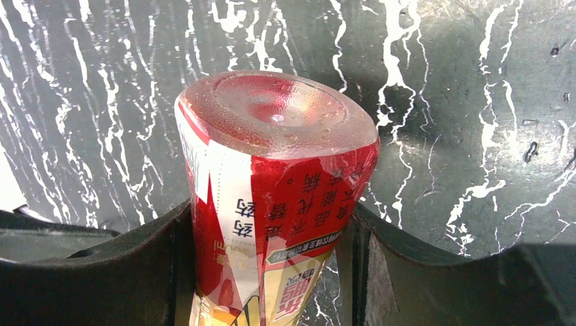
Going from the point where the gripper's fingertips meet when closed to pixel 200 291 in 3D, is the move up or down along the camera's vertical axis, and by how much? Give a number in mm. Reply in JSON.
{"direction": "down", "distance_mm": 34}

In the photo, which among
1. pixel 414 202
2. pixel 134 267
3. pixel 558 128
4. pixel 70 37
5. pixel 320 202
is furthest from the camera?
pixel 70 37

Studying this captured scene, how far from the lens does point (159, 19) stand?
0.883ft

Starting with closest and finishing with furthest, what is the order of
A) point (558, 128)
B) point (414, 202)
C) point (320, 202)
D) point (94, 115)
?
point (320, 202) → point (558, 128) → point (414, 202) → point (94, 115)

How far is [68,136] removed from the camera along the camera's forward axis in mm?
424

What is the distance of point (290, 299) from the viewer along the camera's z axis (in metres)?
0.12

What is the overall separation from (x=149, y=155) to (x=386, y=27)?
292mm

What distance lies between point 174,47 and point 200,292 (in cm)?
23.4

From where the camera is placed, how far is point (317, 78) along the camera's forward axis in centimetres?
22.1

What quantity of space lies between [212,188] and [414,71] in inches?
6.34

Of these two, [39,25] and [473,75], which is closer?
[473,75]

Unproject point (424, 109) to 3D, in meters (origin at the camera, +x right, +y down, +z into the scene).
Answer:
(0.090, -0.038, 0.195)

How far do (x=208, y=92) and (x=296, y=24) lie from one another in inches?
5.45

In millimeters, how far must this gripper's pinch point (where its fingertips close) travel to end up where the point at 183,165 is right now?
210

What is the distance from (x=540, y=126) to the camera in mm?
170

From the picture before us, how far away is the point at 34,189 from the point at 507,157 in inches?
28.76

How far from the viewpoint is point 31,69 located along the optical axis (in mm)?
403

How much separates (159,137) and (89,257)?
0.926 feet

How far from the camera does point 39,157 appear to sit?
49.6 centimetres

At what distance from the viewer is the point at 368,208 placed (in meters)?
0.24

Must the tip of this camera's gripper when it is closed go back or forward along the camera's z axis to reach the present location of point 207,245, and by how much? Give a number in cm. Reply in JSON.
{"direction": "back", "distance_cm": 4.7}

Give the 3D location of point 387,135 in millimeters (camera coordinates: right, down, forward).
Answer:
(72, -22, 213)

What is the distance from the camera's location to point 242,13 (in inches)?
9.05

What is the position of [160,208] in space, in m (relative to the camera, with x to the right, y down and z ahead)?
(-0.166, 0.055, 0.381)

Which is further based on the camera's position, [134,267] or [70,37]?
[70,37]

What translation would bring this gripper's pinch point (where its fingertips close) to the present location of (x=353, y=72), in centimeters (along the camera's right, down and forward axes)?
(5.4, -8.3, 5.9)

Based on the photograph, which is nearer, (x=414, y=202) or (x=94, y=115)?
(x=414, y=202)
